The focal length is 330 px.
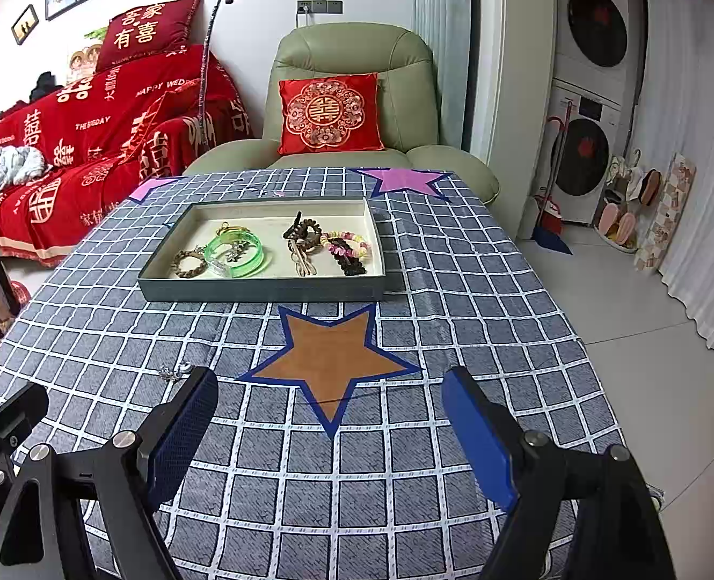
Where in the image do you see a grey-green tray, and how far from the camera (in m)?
(262, 288), 0.343 m

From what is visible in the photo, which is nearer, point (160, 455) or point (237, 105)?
point (160, 455)

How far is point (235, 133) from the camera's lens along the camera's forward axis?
1.537 meters

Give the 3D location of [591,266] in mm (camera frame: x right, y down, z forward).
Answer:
(1326, -124, 1510)

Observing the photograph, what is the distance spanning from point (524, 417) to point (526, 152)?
1368mm

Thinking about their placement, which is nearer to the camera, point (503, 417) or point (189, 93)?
point (503, 417)

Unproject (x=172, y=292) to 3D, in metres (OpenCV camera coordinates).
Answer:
(-0.211, 0.003, 0.337)

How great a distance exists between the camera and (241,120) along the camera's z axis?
5.076ft

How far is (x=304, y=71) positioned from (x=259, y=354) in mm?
1397

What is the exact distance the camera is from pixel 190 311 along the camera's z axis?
0.338 meters

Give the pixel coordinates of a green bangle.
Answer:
(235, 255)

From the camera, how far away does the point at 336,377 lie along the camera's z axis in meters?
0.286

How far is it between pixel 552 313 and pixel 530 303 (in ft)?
0.108

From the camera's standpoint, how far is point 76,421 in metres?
0.208

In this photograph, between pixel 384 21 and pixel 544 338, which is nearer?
pixel 544 338

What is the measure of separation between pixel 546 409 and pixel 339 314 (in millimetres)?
235

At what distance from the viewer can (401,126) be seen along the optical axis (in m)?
1.247

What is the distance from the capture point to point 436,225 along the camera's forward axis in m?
0.521

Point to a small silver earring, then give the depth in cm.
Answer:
(174,372), 27.2 cm

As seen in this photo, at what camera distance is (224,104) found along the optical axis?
1.387 m
